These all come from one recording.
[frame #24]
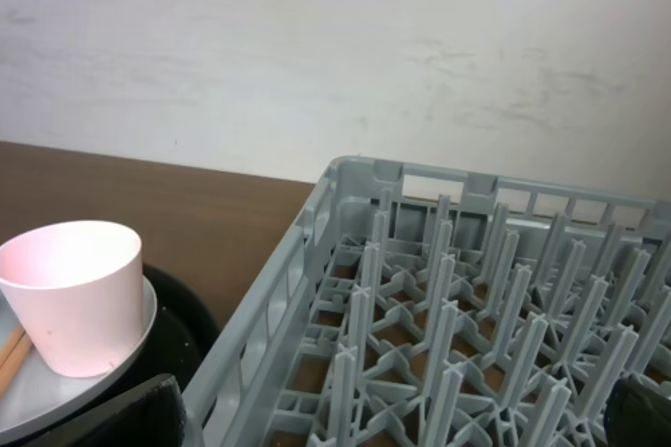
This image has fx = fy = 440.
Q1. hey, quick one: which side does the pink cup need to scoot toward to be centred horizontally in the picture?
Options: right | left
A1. right

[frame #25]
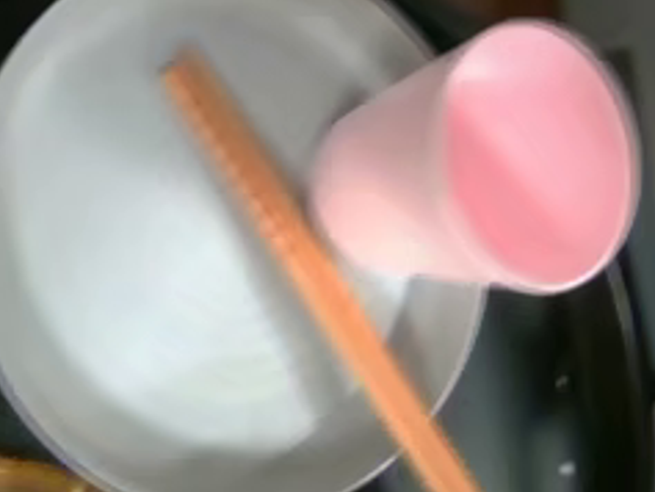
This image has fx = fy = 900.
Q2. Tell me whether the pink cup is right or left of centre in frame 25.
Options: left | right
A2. right

